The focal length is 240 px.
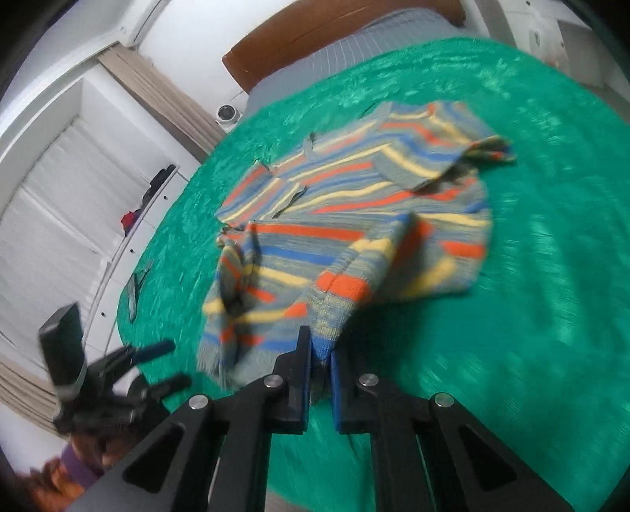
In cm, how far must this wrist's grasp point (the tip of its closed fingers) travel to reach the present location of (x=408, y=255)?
8.1

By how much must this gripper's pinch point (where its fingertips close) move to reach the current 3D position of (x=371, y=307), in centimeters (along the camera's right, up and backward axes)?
(3.8, 0.9, -4.4)

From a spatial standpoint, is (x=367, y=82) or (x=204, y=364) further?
(x=367, y=82)

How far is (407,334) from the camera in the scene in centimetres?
15.0

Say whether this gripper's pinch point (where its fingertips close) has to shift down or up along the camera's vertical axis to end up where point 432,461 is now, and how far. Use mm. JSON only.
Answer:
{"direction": "down", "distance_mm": 21}

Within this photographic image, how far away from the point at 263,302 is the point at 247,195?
242 mm

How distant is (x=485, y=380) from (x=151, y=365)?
47.9cm

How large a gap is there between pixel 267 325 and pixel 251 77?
205.7 centimetres

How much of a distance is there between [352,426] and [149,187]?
296.0 centimetres

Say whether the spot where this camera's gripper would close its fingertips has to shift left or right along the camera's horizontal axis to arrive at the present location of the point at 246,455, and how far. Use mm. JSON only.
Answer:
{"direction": "left", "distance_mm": 19}

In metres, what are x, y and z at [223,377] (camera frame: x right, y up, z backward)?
(-0.088, -0.098, -0.195)

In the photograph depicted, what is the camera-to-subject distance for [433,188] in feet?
0.636

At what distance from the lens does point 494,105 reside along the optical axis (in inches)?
7.96

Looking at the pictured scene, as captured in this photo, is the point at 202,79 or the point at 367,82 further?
the point at 202,79

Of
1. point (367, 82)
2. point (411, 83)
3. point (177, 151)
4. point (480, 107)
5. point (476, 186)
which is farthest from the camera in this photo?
point (177, 151)

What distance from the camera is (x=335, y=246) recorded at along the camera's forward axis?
0.210m

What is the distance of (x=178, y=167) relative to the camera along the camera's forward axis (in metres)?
1.932

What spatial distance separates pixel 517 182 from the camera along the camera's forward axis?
0.151m

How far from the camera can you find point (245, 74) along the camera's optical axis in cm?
140.4

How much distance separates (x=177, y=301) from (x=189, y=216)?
1.116 ft

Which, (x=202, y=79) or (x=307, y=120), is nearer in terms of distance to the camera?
(x=307, y=120)

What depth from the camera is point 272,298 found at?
0.228 m

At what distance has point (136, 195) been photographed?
79.31 inches

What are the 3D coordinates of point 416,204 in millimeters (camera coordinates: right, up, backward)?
(87, 59, -197)

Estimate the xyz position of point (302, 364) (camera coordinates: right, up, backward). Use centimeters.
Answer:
(-0.6, -3.7, -9.2)

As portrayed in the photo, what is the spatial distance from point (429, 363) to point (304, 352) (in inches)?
3.41

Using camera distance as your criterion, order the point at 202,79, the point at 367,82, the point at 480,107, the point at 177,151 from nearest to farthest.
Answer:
the point at 480,107 → the point at 367,82 → the point at 202,79 → the point at 177,151
